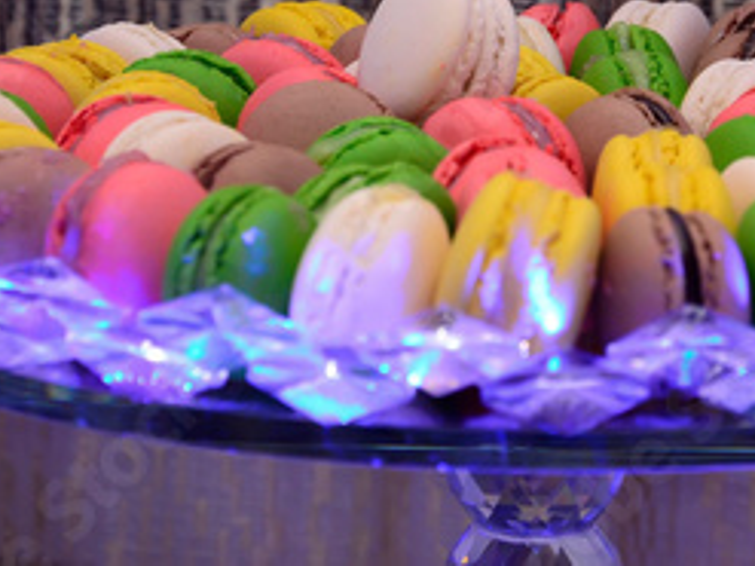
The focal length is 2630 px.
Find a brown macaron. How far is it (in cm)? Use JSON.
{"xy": [667, 270], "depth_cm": 61.1}
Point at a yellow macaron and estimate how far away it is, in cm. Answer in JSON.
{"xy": [524, 261], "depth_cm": 60.8}
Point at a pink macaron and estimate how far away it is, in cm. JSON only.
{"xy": [123, 227], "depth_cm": 63.5}
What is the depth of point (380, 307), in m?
0.606
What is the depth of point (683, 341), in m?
0.580
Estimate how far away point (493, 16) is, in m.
0.816
